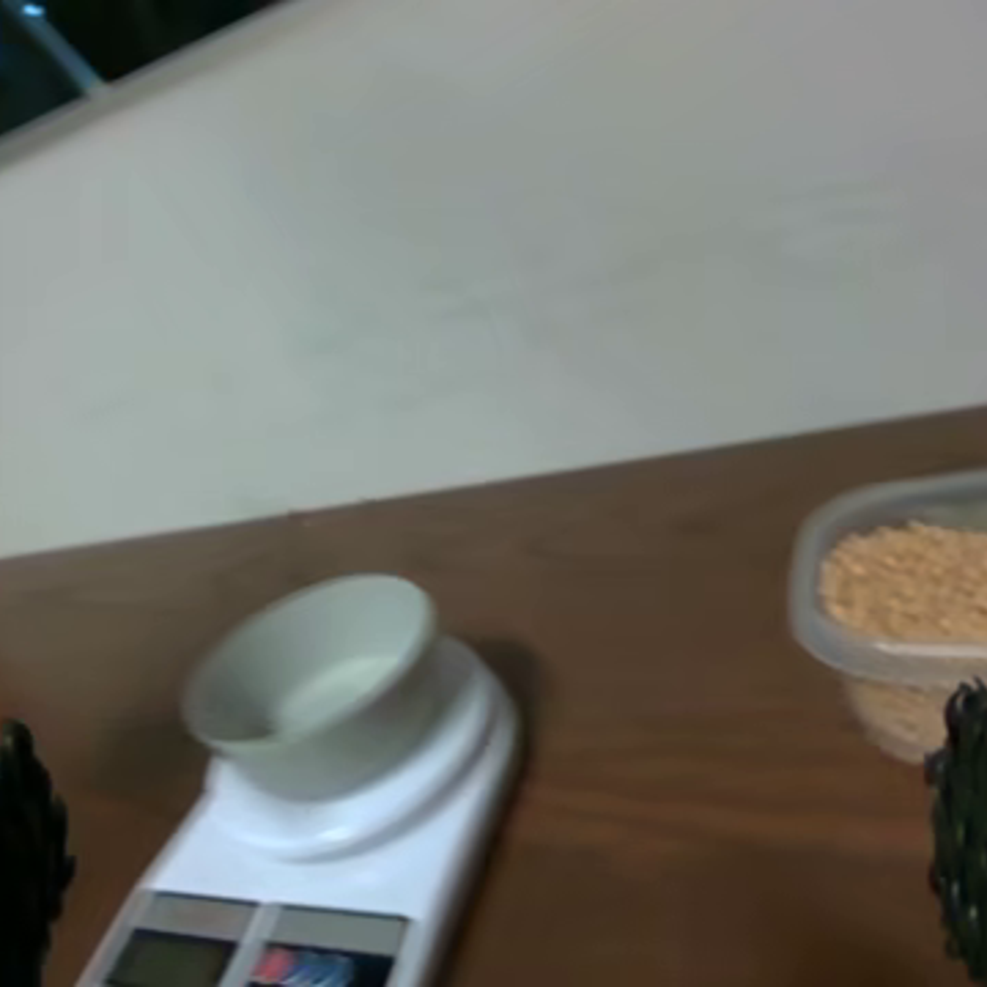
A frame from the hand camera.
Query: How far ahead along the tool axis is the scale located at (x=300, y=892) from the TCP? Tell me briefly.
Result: 0.191 m.
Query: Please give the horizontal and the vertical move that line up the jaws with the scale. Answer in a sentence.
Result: 0.074 m left and 0.232 m down should do it.
